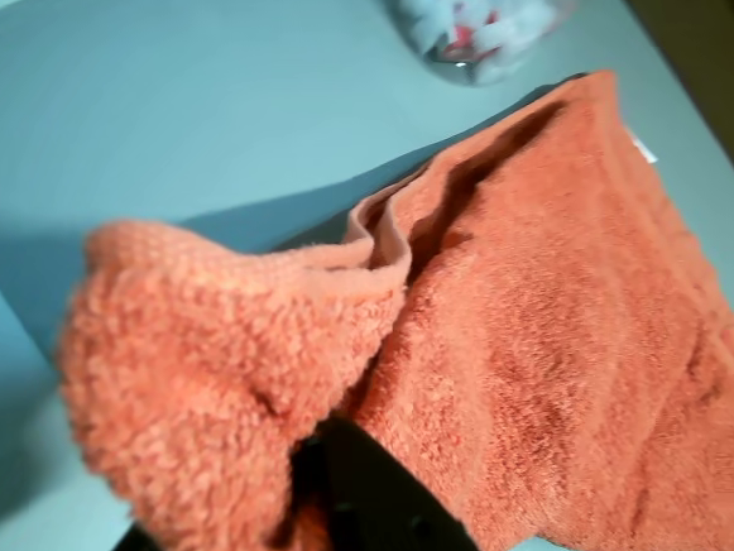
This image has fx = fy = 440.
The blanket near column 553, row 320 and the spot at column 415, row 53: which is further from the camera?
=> In terms of distance to the camera, between the blanket near column 553, row 320 and the spot at column 415, row 53 the larger belongs to the spot at column 415, row 53.
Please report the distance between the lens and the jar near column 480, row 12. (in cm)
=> The camera is separated from the jar near column 480, row 12 by 22.4 centimeters.
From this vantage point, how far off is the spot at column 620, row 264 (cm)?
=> Looking through the camera, the spot at column 620, row 264 is about 25.1 centimeters away.
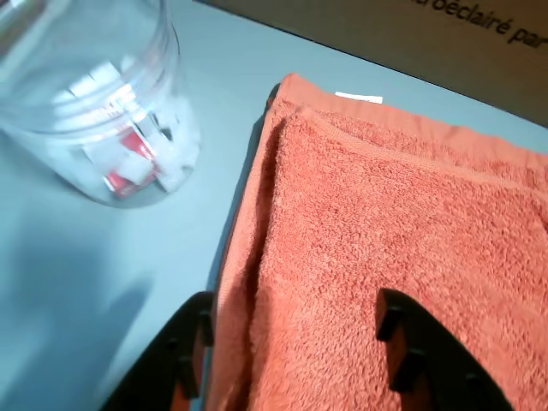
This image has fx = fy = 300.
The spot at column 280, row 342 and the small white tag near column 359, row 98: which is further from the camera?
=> In terms of distance to the camera, between the spot at column 280, row 342 and the small white tag near column 359, row 98 the larger belongs to the small white tag near column 359, row 98.
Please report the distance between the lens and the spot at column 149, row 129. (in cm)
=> The camera is separated from the spot at column 149, row 129 by 13.3 centimeters.
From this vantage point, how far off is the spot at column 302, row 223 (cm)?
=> Looking through the camera, the spot at column 302, row 223 is about 15.2 centimeters away.
